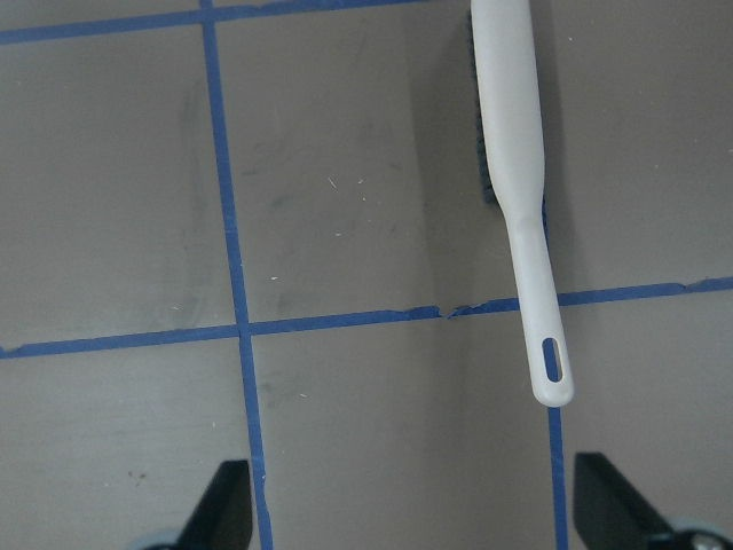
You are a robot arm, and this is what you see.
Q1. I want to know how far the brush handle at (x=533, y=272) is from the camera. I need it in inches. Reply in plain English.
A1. From where the picture was taken, the brush handle at (x=533, y=272) is about 14in away.

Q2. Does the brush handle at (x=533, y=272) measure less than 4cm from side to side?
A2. Yes

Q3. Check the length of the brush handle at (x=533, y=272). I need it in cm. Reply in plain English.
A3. The real-world length of the brush handle at (x=533, y=272) comes to approximately 12cm.

